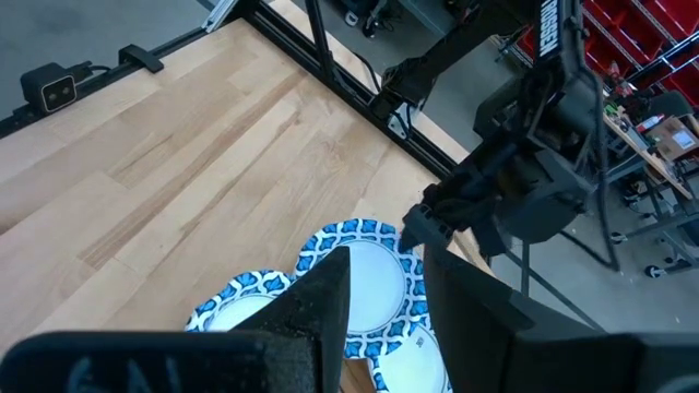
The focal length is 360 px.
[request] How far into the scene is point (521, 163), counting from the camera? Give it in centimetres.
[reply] Looks like 34.0 centimetres.
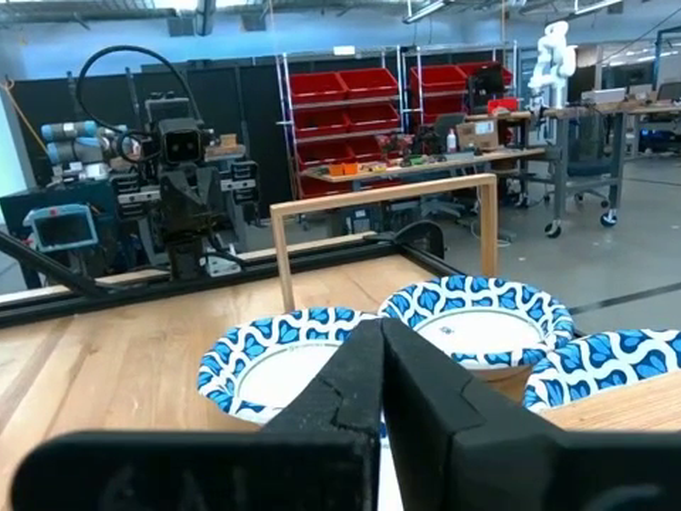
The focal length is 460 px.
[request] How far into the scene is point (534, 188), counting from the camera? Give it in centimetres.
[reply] Looks like 460.4 centimetres.
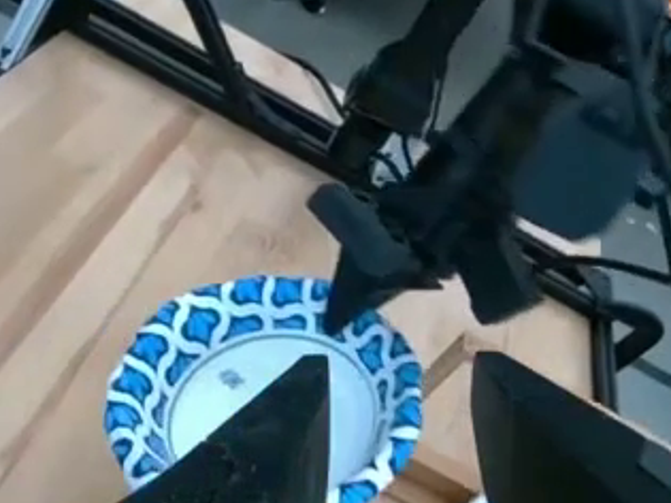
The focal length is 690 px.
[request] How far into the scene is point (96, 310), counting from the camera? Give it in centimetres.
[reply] Looks like 57.1 centimetres.
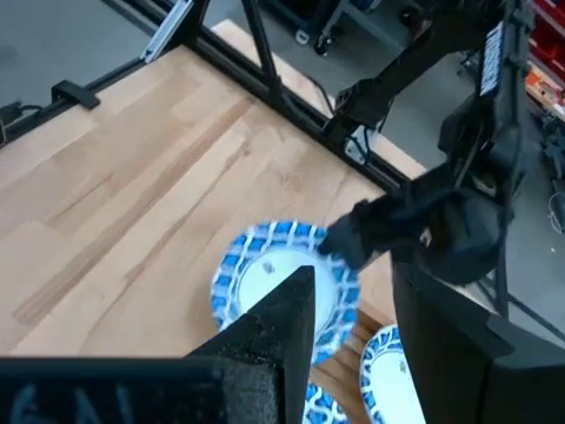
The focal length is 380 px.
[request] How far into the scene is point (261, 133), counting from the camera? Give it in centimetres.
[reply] Looks like 74.4 centimetres.
